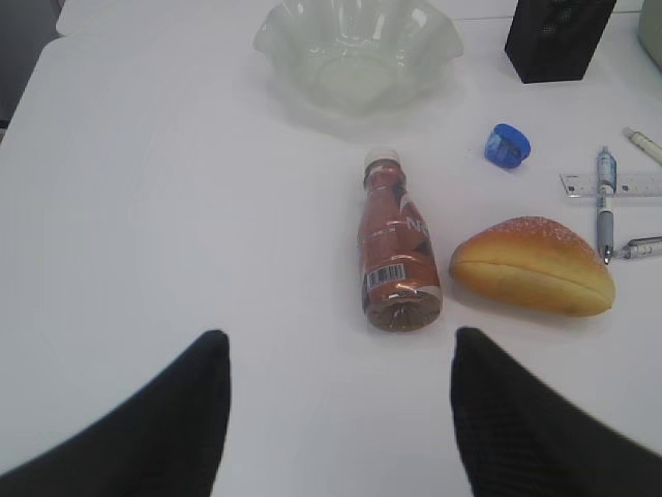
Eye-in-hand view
**Question:** How much more must the gripper move forward for its fingers to be level with the bottle?
**Answer:** Approximately 8.9 inches

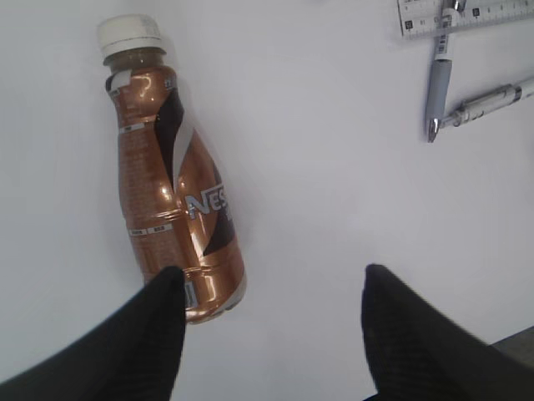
**Question:** How much more must the gripper move forward for its fingers to be level with the coffee?
**Answer:** Approximately 3.7 inches

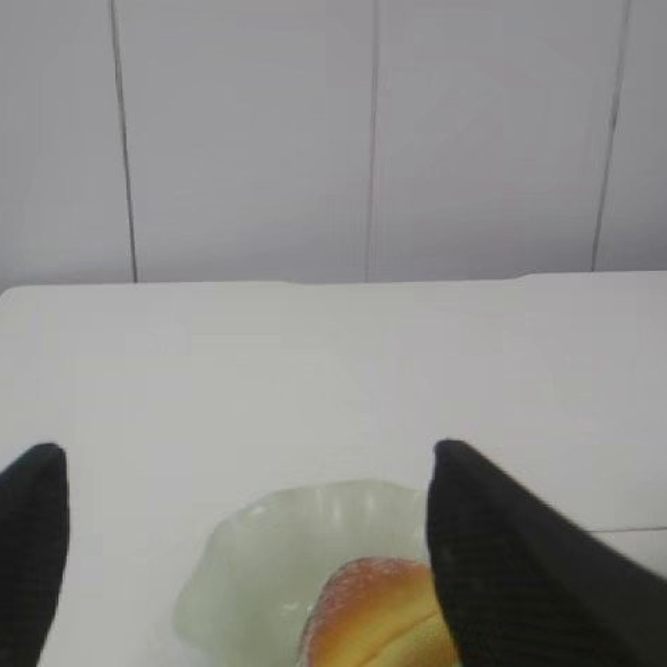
**Question:** How much more must the gripper move forward for its fingers to be level with the plate at (x=250, y=570)?
**Answer:** Approximately 8.5 inches

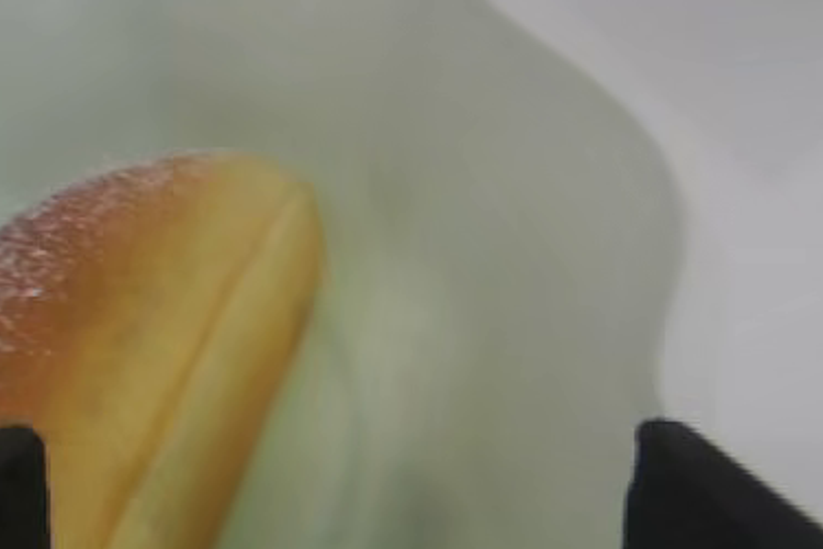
**Question:** How much more must the gripper move forward for its fingers to be level with the bread at (x=128, y=385)?
**Answer:** Approximately 2.6 inches

